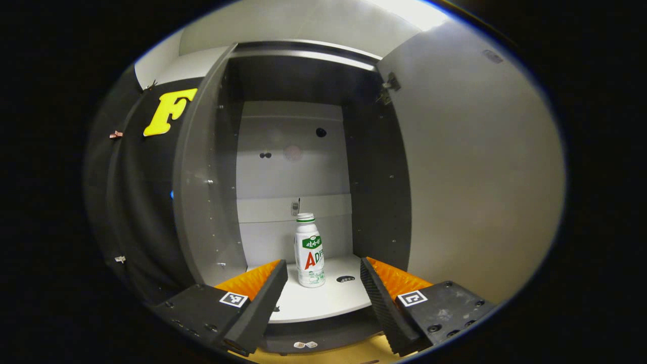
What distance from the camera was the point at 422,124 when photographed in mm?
217

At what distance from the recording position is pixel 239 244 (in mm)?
384

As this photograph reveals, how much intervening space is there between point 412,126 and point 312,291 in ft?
1.431

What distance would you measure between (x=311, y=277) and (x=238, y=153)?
17.30 inches

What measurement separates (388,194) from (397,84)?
10.82 inches

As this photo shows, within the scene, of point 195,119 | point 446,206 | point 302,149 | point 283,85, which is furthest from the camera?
point 302,149

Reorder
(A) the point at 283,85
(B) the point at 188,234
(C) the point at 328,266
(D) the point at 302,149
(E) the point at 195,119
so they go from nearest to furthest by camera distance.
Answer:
(B) the point at 188,234 → (E) the point at 195,119 → (A) the point at 283,85 → (C) the point at 328,266 → (D) the point at 302,149

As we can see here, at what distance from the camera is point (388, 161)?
0.330 m

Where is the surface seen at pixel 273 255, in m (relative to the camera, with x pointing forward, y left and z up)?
(0.443, 0.148, -0.249)

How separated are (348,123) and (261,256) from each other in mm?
569

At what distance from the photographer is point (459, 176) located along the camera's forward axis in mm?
164

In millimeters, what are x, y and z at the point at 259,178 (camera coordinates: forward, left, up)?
(454, 183, 21)

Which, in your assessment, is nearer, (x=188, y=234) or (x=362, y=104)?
(x=188, y=234)

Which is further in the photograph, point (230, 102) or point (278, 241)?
point (278, 241)

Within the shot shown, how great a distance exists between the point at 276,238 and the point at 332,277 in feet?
0.685

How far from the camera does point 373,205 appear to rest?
39.8cm

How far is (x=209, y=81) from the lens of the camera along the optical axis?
0.155m

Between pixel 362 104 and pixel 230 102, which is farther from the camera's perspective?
pixel 362 104

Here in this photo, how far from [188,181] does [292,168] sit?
346mm

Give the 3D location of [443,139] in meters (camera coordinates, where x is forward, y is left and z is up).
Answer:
(0.183, -0.183, 0.077)

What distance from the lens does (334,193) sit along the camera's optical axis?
51.3 cm

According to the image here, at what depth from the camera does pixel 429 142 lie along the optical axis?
21.0cm

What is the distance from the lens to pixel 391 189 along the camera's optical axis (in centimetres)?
32.2
